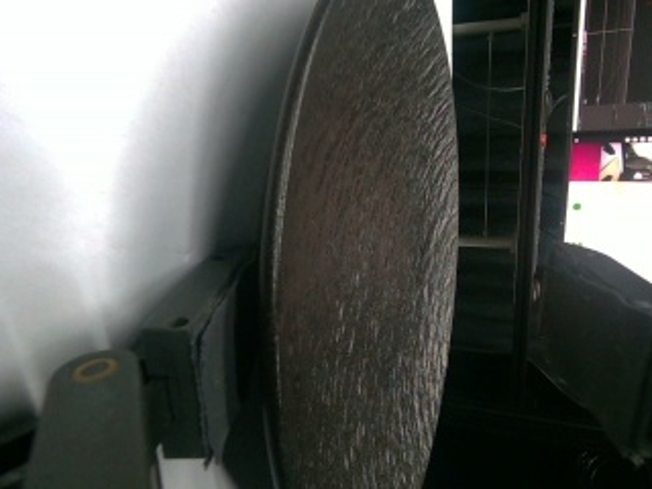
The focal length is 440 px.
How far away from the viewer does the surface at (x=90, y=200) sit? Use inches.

2.8 inches

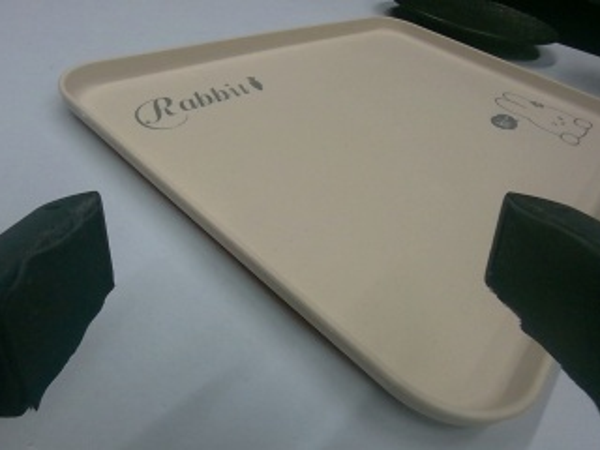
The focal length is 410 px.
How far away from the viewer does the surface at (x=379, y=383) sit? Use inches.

5.2 inches

